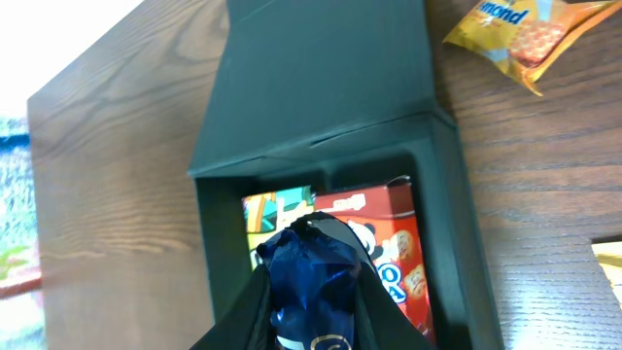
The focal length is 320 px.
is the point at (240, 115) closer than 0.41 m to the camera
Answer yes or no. Yes
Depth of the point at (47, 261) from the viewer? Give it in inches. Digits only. 25.2
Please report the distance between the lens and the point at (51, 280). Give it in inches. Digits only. 24.9
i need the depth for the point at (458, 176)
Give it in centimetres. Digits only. 19.8
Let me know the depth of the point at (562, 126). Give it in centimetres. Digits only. 19.6
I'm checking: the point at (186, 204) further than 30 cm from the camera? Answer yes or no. Yes
